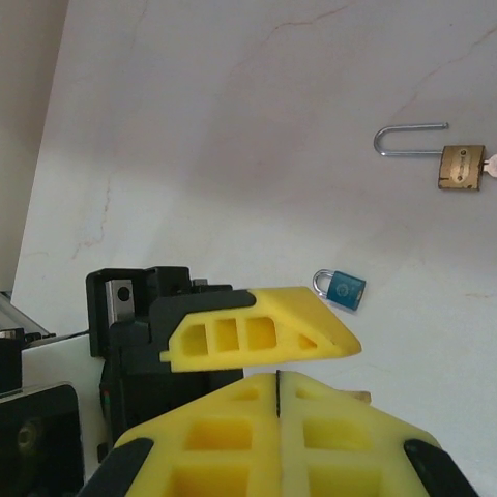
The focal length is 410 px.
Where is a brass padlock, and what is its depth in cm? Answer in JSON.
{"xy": [463, 166], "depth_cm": 26.9}
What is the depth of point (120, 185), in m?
0.495
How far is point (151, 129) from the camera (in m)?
0.470
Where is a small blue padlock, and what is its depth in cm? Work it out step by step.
Position in the image: (345, 287)
Edge pixels: (331, 302), (342, 274)
Apparent size = √((342 - 331)² + (302 - 274)²) = 30 px
Actual size ≈ 2.3 cm
Distance = focal length · actual size / apparent size = 410 · 2.3 / 30 = 31.4 cm
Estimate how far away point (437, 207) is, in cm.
28.9
